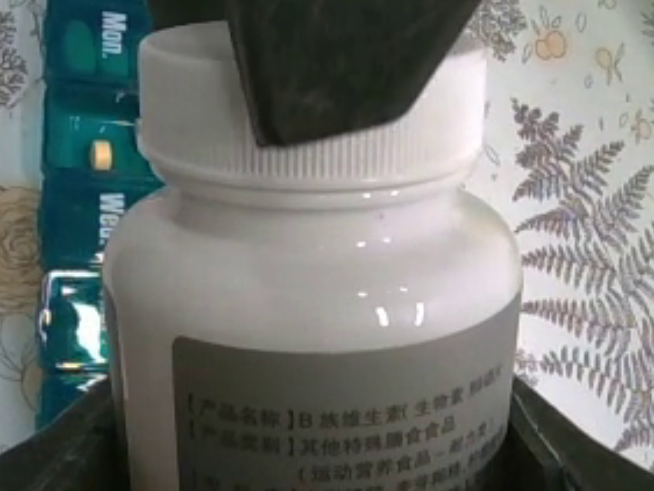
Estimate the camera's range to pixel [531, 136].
35.8 centimeters
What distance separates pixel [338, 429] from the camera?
9.2 centimeters
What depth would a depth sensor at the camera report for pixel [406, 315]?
9.1 centimeters
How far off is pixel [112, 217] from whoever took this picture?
26.4 centimeters
